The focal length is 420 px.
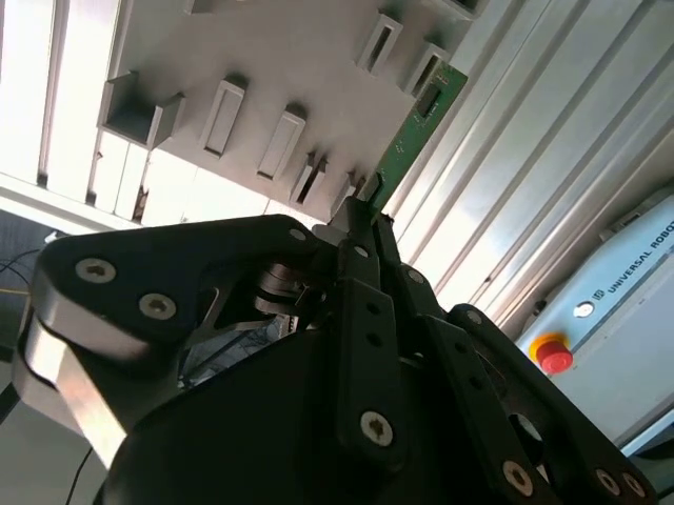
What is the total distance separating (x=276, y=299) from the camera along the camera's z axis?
115 millimetres

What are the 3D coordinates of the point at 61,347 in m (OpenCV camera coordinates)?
(-0.047, 0.017, 0.071)

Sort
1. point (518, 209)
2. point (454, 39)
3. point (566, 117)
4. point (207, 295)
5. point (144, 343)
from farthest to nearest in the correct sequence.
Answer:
point (518, 209)
point (566, 117)
point (454, 39)
point (207, 295)
point (144, 343)

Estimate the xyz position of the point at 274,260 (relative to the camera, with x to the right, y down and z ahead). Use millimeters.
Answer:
(-16, 3, 108)

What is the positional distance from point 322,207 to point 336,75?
0.343 feet

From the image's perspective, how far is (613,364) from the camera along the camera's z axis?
41.0cm

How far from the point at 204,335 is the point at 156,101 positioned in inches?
10.34

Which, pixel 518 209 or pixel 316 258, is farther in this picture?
pixel 518 209

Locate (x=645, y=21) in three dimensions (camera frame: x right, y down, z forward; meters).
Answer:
(0.213, -0.157, 0.284)

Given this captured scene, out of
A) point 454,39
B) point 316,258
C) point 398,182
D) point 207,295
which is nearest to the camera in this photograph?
point 207,295

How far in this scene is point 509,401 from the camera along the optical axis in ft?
0.348

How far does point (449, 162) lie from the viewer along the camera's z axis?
33.6 cm

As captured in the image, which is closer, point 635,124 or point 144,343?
point 144,343

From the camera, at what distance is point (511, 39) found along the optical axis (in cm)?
29.0

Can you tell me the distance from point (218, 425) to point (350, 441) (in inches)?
0.78

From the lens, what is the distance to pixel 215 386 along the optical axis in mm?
68

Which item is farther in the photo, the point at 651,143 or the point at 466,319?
the point at 651,143

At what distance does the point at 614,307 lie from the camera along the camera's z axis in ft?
1.200

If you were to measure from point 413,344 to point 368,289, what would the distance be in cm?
1.9

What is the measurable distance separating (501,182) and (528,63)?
92mm

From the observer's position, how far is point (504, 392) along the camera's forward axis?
107 mm

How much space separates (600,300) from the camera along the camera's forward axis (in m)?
0.359

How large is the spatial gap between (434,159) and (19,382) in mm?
306
